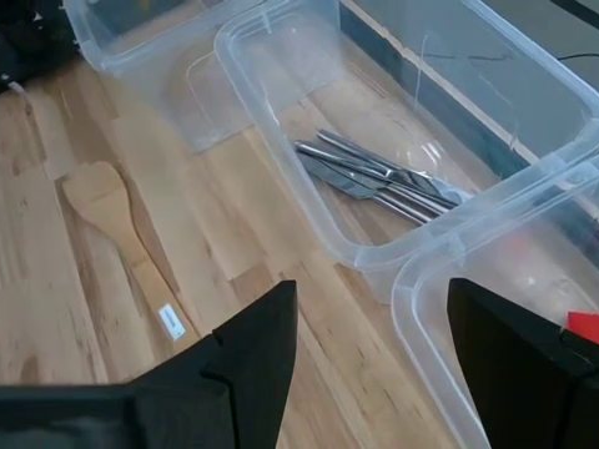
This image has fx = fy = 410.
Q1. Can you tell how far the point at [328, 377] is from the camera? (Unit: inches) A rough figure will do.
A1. 13 inches

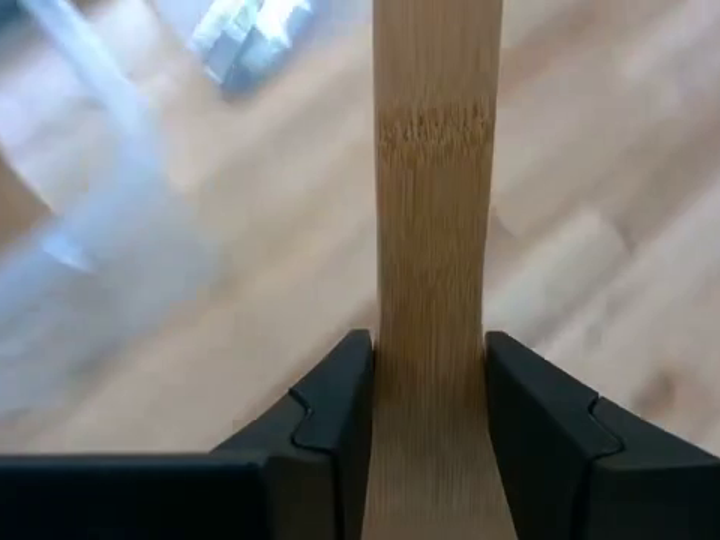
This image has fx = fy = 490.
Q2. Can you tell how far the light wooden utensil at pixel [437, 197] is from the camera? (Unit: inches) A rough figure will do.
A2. 3 inches

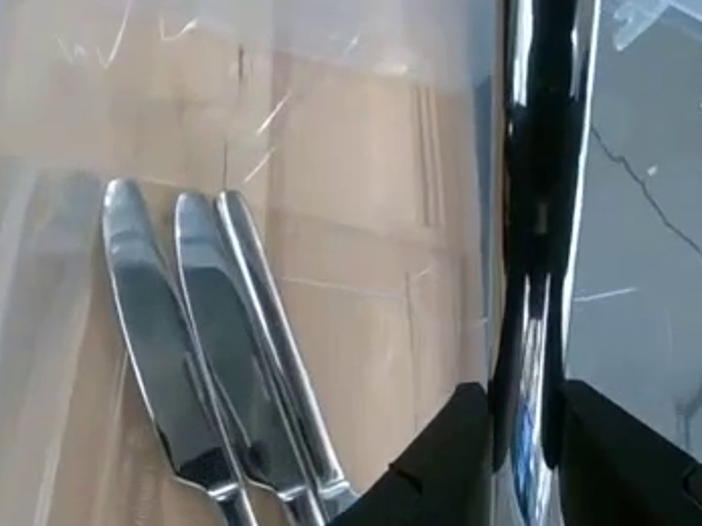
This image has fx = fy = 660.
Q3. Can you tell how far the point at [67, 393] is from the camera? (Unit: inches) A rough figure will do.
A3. 9 inches

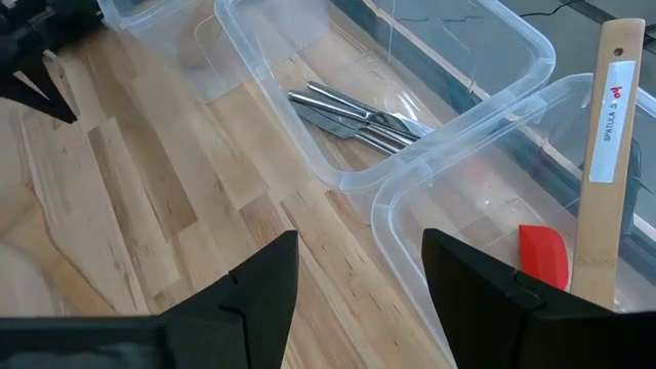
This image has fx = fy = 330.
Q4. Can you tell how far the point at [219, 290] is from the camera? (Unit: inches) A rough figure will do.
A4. 3 inches

